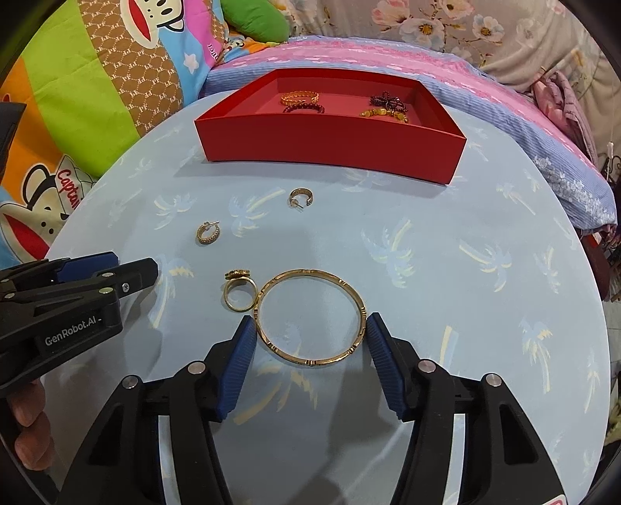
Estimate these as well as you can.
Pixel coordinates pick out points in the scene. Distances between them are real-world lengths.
Now find how far the spot at (129,221) is from the spot at (238,170). -> As the crow flies, the spot at (238,170) to the spot at (129,221) is 11.9 centimetres.
camera to the spot at (143,168) distance pls -> In this image, the depth of the spot at (143,168) is roughly 23.3 centimetres.
I need the actual distance from the spot at (143,168) to the spot at (297,218), not the on-screen one. -> The spot at (143,168) and the spot at (297,218) are 23.1 centimetres apart.
Estimate the camera's range to the spot at (297,218). -> The spot at (297,218) appears at a camera distance of 16.9 centimetres.
Find the depth of the spot at (330,221). -> The picture puts the spot at (330,221) at a depth of 16.6 centimetres.
